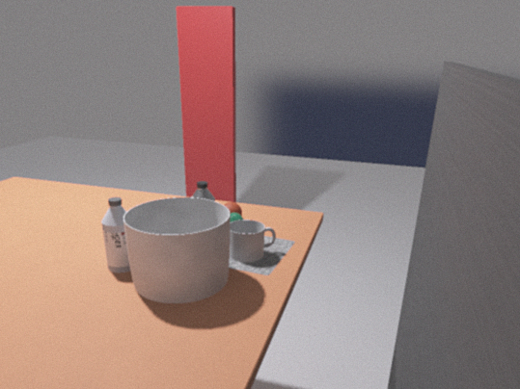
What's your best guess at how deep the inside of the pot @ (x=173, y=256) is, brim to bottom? 15.5 centimeters
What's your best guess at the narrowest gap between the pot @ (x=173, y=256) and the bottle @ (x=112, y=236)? 1.5 centimeters
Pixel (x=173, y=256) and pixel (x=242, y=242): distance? 24.2 centimeters
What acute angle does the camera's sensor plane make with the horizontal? 72 deg
